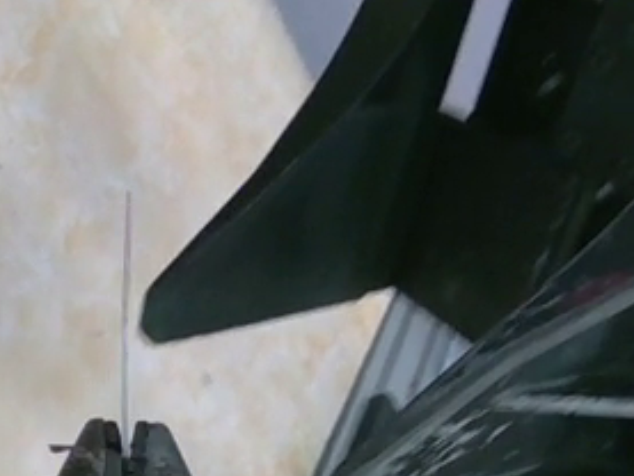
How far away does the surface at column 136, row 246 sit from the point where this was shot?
Its depth is about 425 millimetres.
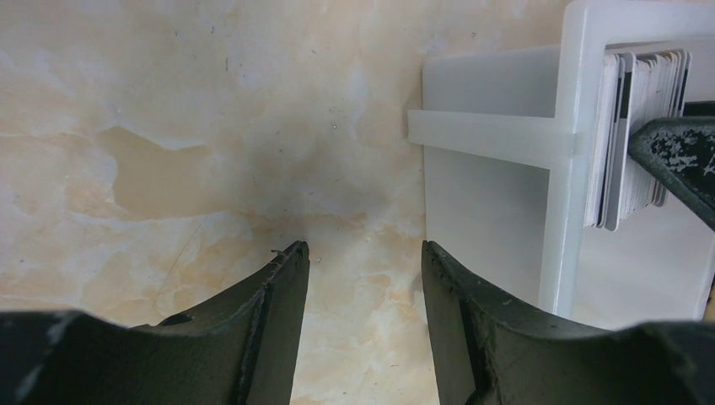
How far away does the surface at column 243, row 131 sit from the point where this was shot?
Its depth is about 131 millimetres.
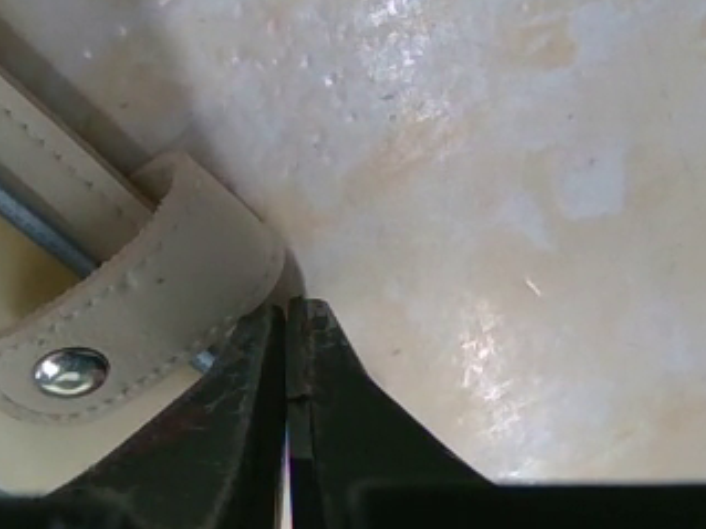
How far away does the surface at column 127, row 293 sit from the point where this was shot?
Its depth is about 132 millimetres.
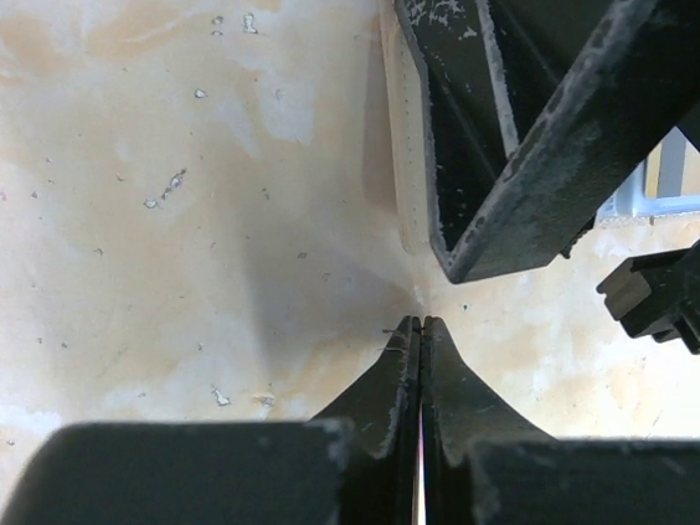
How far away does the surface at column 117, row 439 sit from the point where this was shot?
Its depth is about 36 millimetres.
